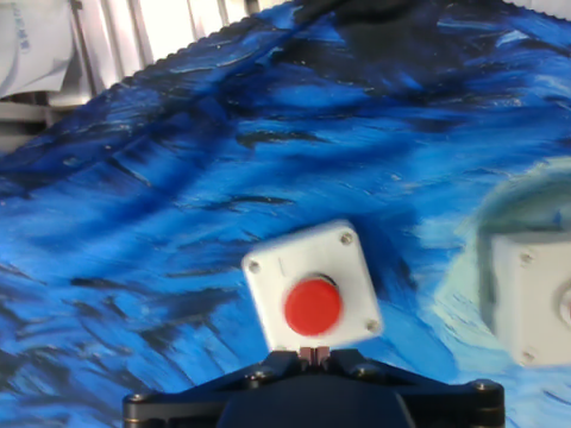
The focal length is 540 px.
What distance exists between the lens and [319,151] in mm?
379

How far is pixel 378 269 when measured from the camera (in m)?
0.392

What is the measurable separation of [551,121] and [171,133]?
0.268m

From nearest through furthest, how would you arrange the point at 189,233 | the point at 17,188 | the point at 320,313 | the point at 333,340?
the point at 320,313
the point at 333,340
the point at 17,188
the point at 189,233

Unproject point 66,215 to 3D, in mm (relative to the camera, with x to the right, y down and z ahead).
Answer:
(-159, 1, 405)

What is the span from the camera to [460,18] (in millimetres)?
361

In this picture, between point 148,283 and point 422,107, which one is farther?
point 148,283

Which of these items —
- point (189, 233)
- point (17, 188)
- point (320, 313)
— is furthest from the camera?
point (189, 233)

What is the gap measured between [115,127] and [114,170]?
65 millimetres

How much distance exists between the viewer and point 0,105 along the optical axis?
31.8cm

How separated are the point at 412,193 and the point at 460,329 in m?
0.109

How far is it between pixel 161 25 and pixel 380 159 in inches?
7.04

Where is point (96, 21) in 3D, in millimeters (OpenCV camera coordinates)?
(-130, -133, 383)

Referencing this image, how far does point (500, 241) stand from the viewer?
33.1 centimetres

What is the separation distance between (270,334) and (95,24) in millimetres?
244

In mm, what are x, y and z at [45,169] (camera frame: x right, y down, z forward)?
(-145, -27, 339)

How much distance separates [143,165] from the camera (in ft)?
1.296

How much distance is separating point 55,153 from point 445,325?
0.947 feet

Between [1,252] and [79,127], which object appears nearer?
[79,127]

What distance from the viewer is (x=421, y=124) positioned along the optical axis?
371 mm

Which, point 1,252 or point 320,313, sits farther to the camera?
point 1,252

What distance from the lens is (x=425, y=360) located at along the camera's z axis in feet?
1.306

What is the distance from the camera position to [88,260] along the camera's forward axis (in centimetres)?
40.8
